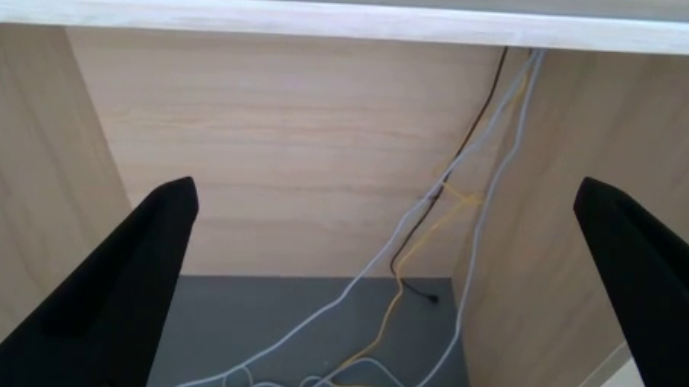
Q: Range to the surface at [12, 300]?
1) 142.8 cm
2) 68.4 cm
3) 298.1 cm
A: 2
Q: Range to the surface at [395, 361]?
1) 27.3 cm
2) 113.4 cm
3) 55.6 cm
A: 2
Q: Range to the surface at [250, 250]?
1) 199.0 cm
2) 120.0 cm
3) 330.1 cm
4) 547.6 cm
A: 2
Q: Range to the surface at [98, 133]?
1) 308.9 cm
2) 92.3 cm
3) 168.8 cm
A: 2
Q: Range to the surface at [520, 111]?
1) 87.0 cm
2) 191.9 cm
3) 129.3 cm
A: 1
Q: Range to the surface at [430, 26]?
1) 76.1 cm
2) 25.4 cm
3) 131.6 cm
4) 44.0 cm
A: 2
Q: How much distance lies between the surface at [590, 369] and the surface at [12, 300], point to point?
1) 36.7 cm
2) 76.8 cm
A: 2
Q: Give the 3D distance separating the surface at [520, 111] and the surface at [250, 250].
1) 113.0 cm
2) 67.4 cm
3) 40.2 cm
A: 2
